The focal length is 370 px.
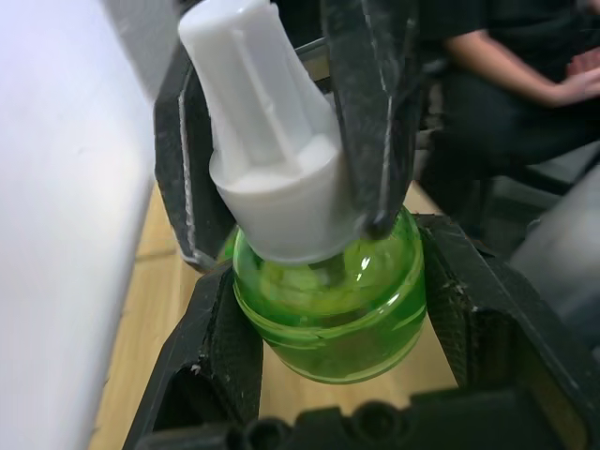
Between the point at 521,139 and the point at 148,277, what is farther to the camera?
the point at 521,139

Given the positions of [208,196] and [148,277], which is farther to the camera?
[148,277]

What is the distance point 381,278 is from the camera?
7.0 centimetres

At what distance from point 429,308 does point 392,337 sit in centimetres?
1.1

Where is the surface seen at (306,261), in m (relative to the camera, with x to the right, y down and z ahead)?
(0.001, 0.007, 0.065)

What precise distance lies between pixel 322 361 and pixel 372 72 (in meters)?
0.06

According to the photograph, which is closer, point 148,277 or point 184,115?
point 184,115

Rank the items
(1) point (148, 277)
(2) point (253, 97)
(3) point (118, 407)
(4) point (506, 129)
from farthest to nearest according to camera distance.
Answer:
1. (4) point (506, 129)
2. (1) point (148, 277)
3. (3) point (118, 407)
4. (2) point (253, 97)

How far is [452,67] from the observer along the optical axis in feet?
2.94

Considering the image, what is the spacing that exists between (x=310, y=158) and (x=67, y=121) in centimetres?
42.0

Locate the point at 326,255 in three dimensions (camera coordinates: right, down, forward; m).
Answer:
(0.004, 0.006, 0.064)

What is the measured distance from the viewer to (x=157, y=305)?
0.30 m

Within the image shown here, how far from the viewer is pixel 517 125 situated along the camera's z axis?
0.88 meters

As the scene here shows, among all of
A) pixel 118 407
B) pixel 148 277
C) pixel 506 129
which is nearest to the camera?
pixel 118 407

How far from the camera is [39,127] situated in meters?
0.33

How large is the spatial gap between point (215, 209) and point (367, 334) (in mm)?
38

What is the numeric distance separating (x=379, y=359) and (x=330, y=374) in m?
0.01

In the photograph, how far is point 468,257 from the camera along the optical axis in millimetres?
69

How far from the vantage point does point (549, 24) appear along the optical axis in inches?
33.65

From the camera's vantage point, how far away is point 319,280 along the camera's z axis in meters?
0.07

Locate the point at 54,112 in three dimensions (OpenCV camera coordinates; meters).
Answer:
(-0.245, -0.110, 0.362)

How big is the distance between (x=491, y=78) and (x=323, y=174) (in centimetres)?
99.1

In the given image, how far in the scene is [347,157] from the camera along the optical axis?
57mm
